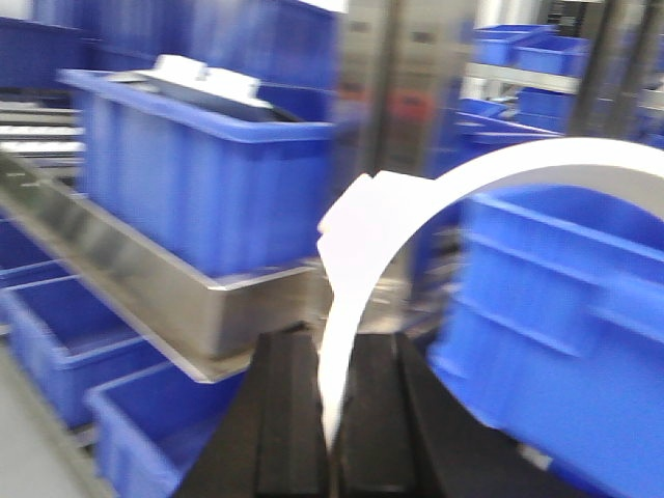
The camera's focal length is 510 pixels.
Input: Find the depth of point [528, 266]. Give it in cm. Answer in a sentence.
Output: The estimated depth of point [528, 266] from the camera is 35.1 centimetres.
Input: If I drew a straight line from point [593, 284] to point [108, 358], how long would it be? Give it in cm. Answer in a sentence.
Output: Going straight from point [593, 284] to point [108, 358] covers 93.2 centimetres.
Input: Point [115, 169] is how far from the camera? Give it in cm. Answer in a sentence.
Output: From the viewpoint of this photo, point [115, 169] is 60.7 centimetres away.
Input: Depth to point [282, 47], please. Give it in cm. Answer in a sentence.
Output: Point [282, 47] has a depth from the camera of 90.1 centimetres.
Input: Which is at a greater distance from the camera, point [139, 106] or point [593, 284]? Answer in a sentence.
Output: Depth comparison of point [139, 106] and point [593, 284]: the farther is point [139, 106].
